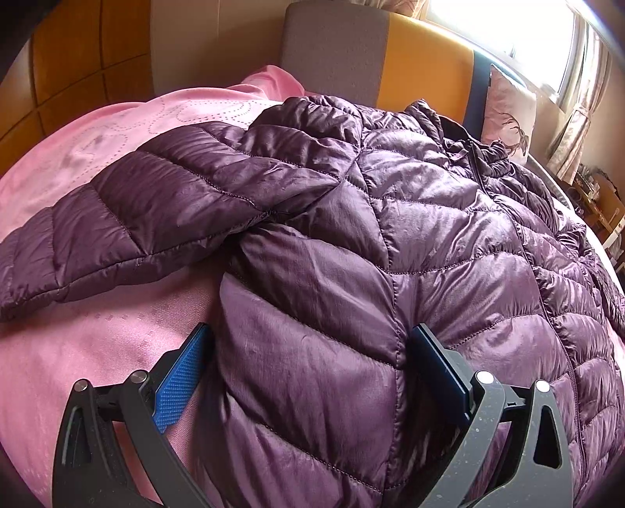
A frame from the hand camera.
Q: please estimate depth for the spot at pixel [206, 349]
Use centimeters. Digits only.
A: 9.9
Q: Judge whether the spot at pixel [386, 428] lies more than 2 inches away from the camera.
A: Yes.
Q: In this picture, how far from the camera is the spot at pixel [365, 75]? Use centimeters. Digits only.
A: 65.0
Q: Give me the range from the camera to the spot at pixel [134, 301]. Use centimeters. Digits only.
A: 10.1
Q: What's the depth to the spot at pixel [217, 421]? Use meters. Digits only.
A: 0.080
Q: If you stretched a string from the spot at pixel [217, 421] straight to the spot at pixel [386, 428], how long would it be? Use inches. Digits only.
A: 2.8
